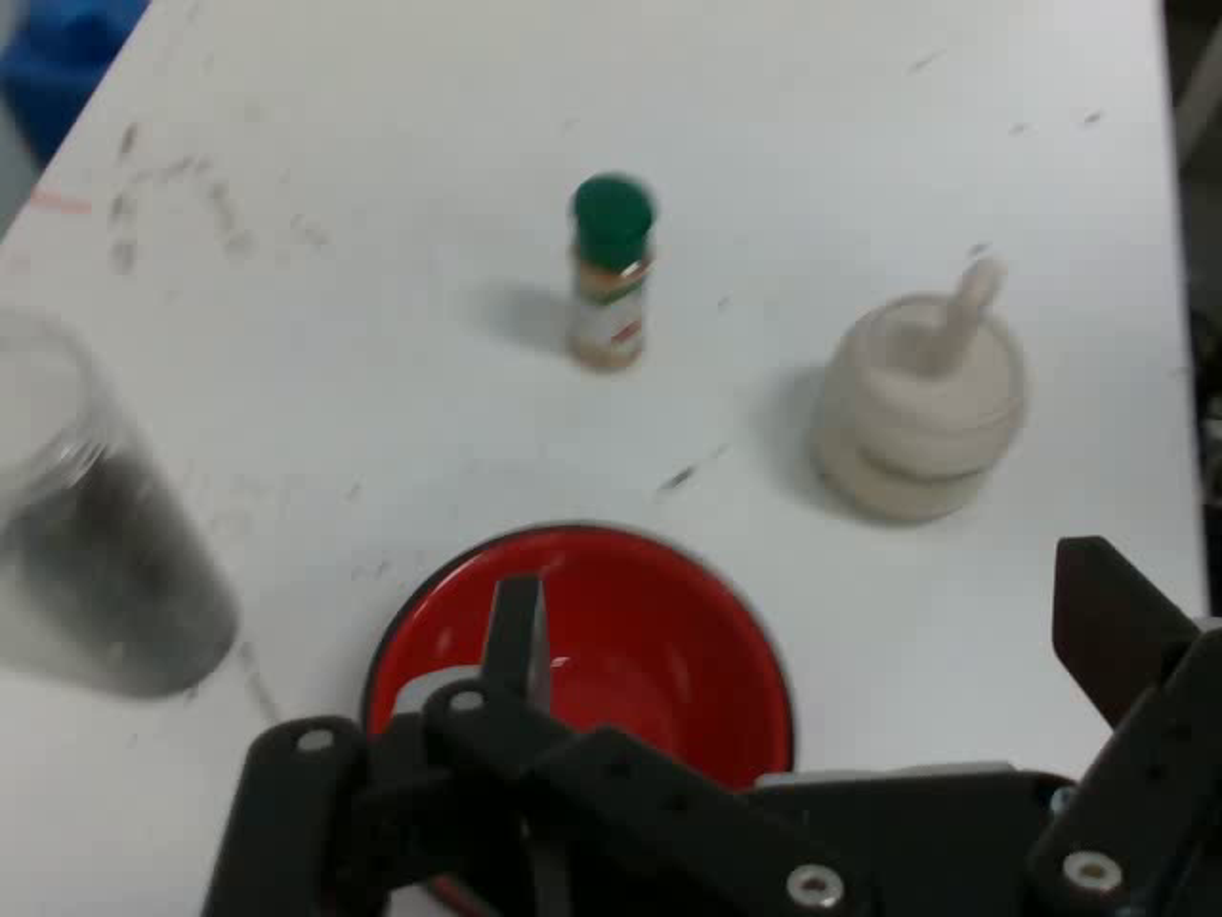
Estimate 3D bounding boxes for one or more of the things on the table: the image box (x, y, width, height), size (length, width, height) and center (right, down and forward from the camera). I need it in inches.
1. spice bottle: [569, 174, 86, 197]; [1.3, 1.3, 4.0]; [0.0, -3.0, 20.6] in

